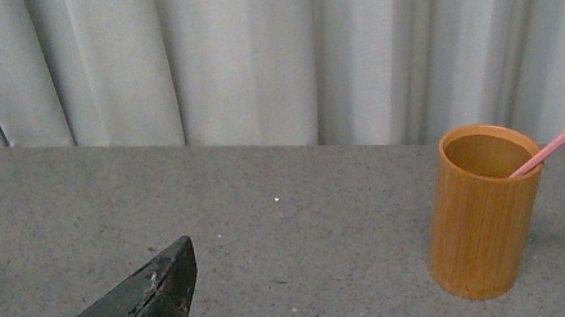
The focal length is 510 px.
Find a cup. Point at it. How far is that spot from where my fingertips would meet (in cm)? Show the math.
Where the fingertips would meet: pixel (393, 250), depth: about 10.0 cm
Cup: pixel (483, 209), depth: about 38.6 cm
Ahead = object depth - fingertip depth = 38.6 - 10.0 = 28.6 cm
Right of the fingertips: about 9.0 cm
Down from the fingertips: about 3.4 cm
Straight-line distance = sqrt(ahead^2 + right^2 + down^2) = sqrt(28.6^2 + 9.0^2 + 3.4^2) = 30.2 cm
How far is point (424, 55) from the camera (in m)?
0.634
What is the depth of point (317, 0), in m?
0.594
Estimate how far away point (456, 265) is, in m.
0.426
